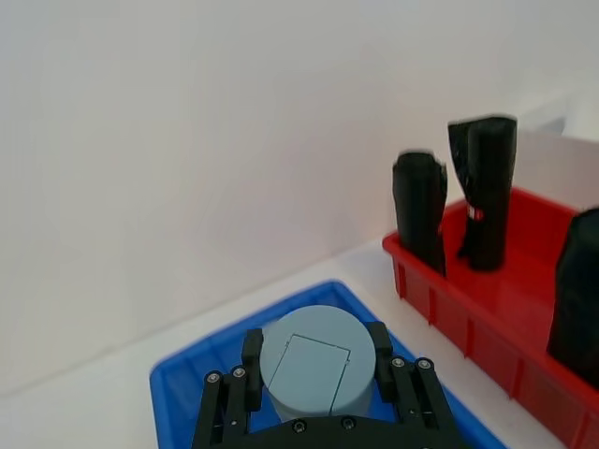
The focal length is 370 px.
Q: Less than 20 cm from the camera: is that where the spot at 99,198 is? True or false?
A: False
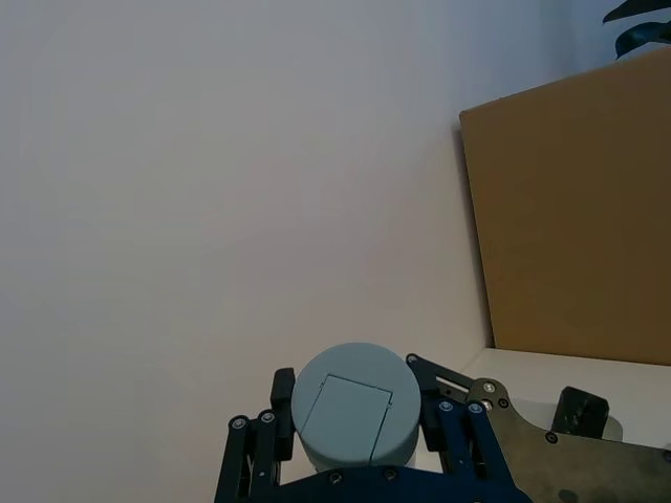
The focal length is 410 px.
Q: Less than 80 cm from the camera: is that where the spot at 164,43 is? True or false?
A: True
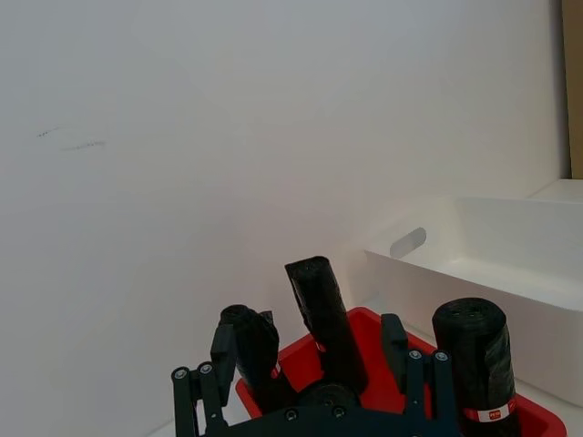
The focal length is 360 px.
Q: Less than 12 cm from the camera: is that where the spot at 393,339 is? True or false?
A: False
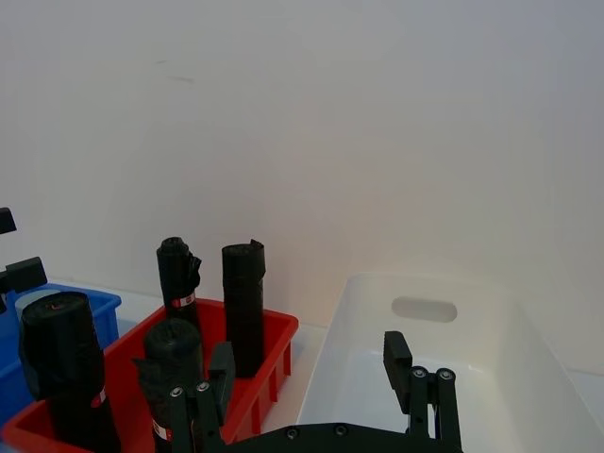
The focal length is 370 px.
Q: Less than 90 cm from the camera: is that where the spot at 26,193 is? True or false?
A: True
